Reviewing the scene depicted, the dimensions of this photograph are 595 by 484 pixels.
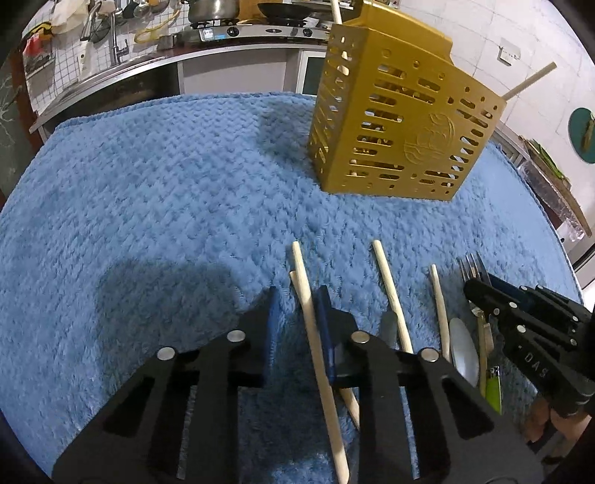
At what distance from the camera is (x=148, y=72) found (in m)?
0.564

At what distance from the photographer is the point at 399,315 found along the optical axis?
0.124 m

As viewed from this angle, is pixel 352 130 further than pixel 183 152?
No

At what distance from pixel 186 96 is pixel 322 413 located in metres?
0.394

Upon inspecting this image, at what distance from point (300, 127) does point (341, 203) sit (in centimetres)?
12.0

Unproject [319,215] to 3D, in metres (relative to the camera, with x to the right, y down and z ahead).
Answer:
(0.016, -0.016, 0.166)

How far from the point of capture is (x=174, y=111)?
0.243m

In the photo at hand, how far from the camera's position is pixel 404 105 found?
0.122 meters

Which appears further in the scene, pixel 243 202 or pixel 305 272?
pixel 243 202

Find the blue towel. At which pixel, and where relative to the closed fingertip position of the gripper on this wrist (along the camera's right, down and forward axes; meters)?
[148, 204], offset (-0.115, -0.060, 0.020)

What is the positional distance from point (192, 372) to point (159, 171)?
17.5 centimetres

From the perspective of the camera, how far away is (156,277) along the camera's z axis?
12.0cm

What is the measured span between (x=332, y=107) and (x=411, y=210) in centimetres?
11.1

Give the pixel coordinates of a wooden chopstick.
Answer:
[316, 346]

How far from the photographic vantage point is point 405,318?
127 millimetres

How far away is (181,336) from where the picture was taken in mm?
104

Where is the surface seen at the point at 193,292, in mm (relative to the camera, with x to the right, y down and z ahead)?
(-59, 31, 120)

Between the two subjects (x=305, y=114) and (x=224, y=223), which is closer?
(x=224, y=223)

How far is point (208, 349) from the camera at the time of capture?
2.72 inches
